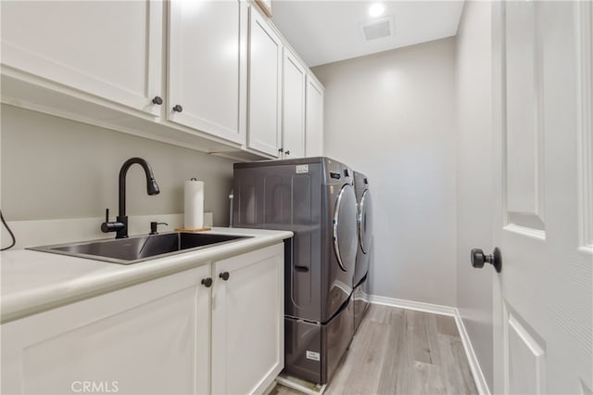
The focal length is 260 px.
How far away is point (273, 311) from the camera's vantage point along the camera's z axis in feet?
4.61

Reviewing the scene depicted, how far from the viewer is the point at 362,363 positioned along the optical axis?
5.89 feet

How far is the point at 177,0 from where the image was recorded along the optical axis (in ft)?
3.77

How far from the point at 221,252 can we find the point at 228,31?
4.11ft

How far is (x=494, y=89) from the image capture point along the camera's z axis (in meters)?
0.85

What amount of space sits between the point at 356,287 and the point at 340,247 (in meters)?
0.68

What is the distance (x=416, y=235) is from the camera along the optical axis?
8.95 feet

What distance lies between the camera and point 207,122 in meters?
1.35

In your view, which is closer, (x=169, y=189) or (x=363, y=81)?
(x=169, y=189)

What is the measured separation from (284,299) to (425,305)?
6.04ft

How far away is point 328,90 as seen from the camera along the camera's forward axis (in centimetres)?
316

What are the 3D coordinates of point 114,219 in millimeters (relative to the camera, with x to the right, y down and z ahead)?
(-882, 105, 1240)

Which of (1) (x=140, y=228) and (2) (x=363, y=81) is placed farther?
(2) (x=363, y=81)

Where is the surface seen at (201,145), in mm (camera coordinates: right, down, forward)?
(-601, -332, 1622)

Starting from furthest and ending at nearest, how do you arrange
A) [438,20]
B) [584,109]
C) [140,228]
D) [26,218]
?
[438,20] > [140,228] > [26,218] > [584,109]

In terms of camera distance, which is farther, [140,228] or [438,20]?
[438,20]

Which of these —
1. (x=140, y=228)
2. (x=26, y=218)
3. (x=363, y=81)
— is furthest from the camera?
(x=363, y=81)

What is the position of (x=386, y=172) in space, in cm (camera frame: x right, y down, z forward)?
(101, -28, 286)

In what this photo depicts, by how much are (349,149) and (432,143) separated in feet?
2.85

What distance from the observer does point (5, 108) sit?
3.02ft

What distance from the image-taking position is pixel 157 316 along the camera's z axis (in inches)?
30.8

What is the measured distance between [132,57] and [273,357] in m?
1.57

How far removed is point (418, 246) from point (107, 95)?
9.22 ft
